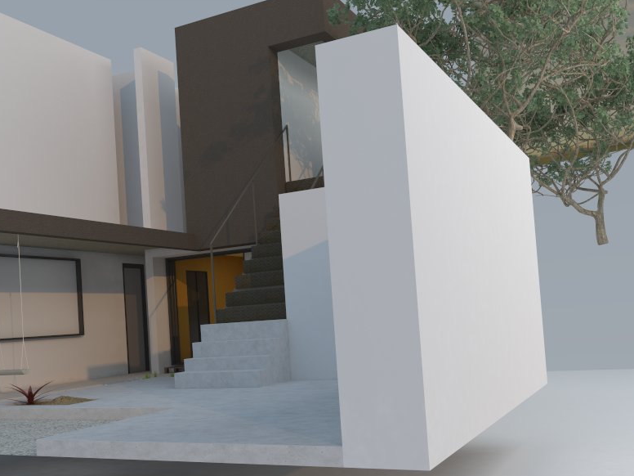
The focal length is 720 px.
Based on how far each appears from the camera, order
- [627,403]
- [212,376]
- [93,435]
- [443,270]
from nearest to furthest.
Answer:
[443,270] → [93,435] → [212,376] → [627,403]

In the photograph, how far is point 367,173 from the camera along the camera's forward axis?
3960mm

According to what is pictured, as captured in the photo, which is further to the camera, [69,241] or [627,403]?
[69,241]

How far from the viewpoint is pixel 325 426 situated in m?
4.67

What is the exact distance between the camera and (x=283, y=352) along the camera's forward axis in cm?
842

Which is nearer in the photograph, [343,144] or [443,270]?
[343,144]

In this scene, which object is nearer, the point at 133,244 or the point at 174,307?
the point at 133,244

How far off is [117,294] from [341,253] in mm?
9667

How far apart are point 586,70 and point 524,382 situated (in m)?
10.5

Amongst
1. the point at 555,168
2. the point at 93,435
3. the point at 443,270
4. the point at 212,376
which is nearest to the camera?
the point at 443,270

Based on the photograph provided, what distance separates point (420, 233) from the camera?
13.0 ft

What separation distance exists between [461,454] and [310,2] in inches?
283

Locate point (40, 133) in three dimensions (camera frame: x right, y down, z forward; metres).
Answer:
(-4.48, -1.68, 11.68)

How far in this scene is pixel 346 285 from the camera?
3.97m

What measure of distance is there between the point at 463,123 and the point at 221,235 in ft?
23.1

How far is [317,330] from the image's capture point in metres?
8.45

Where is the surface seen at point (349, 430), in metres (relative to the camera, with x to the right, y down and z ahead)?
(0.18, 1.05, 3.90)

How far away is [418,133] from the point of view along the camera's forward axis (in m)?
4.12

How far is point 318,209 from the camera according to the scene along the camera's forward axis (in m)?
8.56

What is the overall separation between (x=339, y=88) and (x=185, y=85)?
338 inches

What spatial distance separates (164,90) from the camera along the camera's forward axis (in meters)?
13.5

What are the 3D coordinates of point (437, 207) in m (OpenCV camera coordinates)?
(0.71, -0.18, 4.32)

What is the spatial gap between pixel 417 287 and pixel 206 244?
8282mm
